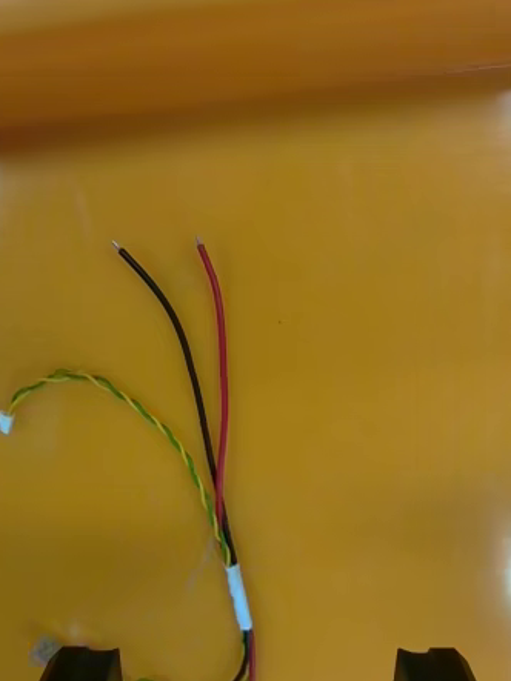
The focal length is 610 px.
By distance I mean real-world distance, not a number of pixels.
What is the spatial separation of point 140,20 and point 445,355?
0.385 feet

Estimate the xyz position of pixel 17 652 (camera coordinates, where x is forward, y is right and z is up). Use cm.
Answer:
(20.2, -8.1, -10.7)

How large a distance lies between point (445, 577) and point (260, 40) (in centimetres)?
16.4

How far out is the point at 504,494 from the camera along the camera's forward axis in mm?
182

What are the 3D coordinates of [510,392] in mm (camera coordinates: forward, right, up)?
(174, 74, -15)

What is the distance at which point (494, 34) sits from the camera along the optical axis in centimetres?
12.3

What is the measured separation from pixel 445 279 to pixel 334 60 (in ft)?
0.215

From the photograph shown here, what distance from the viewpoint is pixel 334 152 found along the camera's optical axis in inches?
6.23

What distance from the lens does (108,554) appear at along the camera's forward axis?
19.1 centimetres

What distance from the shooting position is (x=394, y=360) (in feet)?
0.565

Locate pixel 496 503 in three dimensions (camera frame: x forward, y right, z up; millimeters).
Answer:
(183, 74, -50)

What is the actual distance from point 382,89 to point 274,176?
0.034m

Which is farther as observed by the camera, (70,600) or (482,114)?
(70,600)

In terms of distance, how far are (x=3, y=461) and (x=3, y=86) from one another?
0.110m

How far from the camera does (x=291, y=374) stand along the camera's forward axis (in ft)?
0.570

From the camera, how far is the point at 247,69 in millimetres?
129

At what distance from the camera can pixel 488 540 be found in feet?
0.612

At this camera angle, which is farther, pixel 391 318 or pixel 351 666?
pixel 351 666

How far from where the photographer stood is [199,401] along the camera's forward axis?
0.175 meters

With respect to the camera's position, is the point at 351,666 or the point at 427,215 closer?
the point at 427,215
